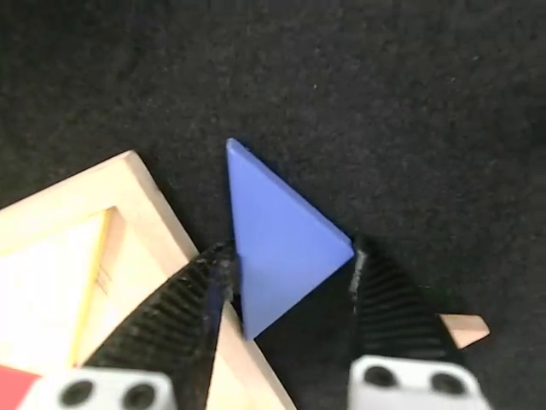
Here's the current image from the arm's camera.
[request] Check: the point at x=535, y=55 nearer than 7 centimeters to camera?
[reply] no
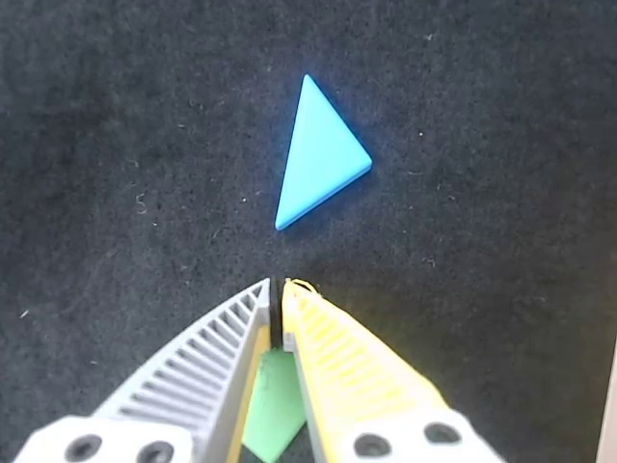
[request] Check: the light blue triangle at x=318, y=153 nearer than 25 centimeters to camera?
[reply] yes
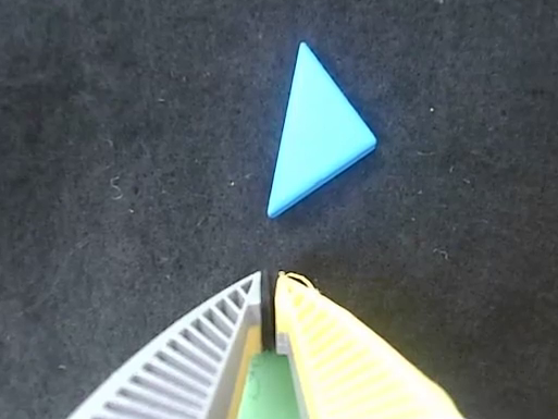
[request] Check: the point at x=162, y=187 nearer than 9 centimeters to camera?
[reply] no
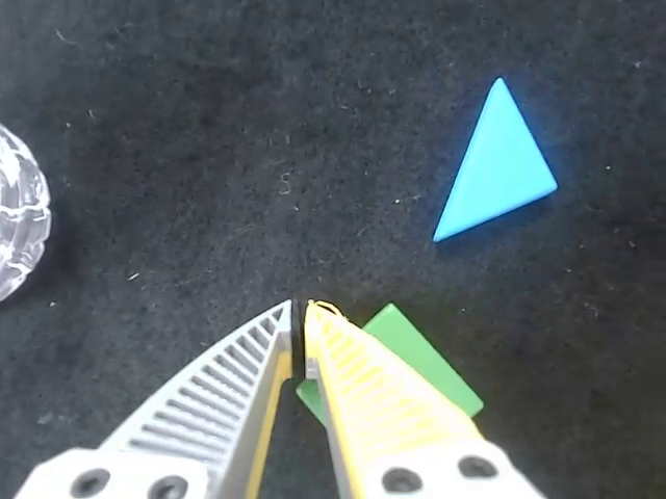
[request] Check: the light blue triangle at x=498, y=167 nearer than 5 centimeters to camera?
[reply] no
